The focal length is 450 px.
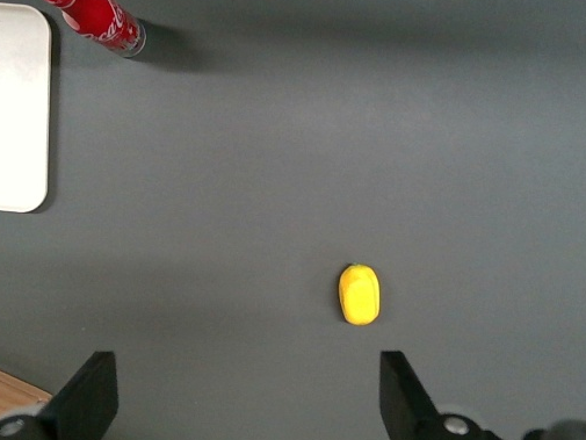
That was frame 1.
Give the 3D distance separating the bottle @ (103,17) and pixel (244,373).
Measured in 3D, the distance from the bottle @ (103,17) to pixel (244,373) is 0.477 meters.
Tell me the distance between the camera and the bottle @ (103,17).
The estimated depth of the bottle @ (103,17) from the camera is 0.441 meters.
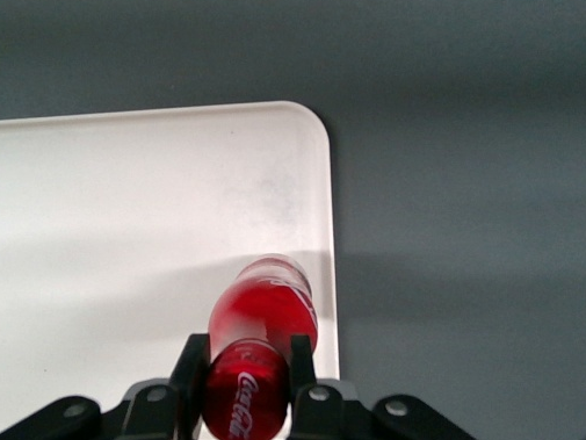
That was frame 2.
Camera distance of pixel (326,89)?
The camera's distance to pixel (326,89) comes out to 0.335 meters.
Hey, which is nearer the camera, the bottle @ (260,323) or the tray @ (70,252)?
The bottle @ (260,323) and the tray @ (70,252) differ in depth, and the closer of them is the bottle.
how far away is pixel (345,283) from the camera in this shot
Judging by eye, pixel (345,283) is 0.355 meters from the camera.
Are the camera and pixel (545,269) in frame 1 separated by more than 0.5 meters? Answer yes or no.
yes
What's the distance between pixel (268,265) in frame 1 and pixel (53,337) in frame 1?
A straight line from pixel (268,265) in frame 1 to pixel (53,337) in frame 1 would be 0.318 meters long.
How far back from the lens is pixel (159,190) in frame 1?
The distance between the lens and pixel (159,190) in frame 1 is 0.585 meters.
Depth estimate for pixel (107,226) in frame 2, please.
Pixel (107,226) in frame 2 appears at a camera distance of 0.349 meters.
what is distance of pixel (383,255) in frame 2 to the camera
From the lens, pixel (383,255) in frame 2 is about 0.352 meters away.
